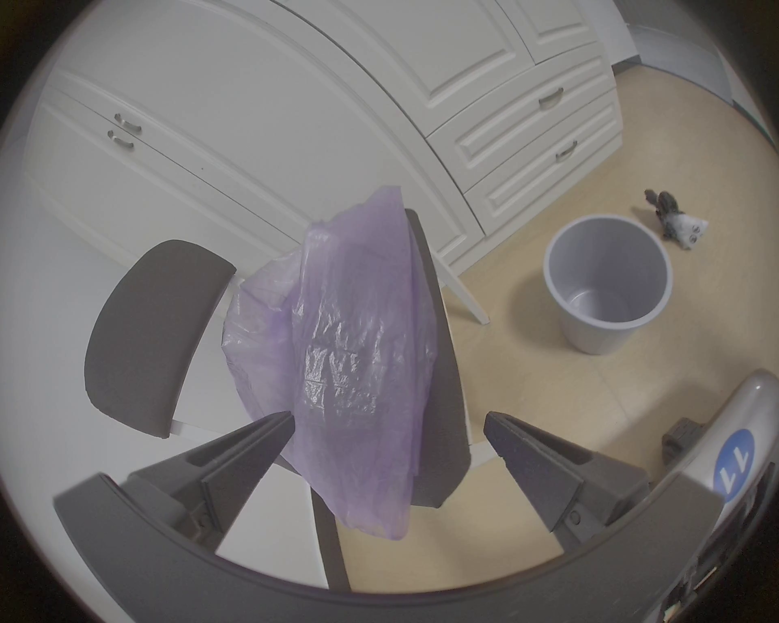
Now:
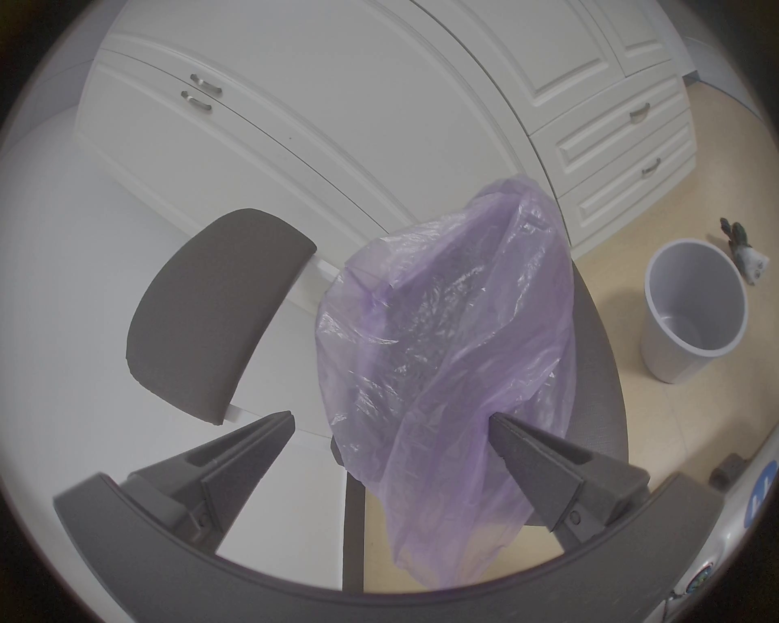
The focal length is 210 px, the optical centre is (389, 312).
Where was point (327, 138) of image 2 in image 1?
[234, 165]
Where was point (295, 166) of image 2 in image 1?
[210, 193]
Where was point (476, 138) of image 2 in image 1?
[372, 147]
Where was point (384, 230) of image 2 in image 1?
[299, 243]
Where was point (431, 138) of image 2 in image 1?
[328, 154]
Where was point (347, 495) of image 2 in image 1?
[312, 497]
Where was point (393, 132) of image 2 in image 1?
[293, 153]
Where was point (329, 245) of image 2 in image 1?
[251, 263]
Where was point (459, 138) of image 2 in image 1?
[355, 149]
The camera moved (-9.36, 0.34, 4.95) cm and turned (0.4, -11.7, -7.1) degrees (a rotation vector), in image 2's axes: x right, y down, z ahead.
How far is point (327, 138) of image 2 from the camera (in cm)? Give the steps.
Same point in image 1: (234, 165)
Lens distortion: too large to triangulate
Estimated depth ≈ 34.3 cm
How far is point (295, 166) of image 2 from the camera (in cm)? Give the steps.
Same point in image 1: (210, 193)
Lens distortion: too large to triangulate
Estimated depth ≈ 38.0 cm
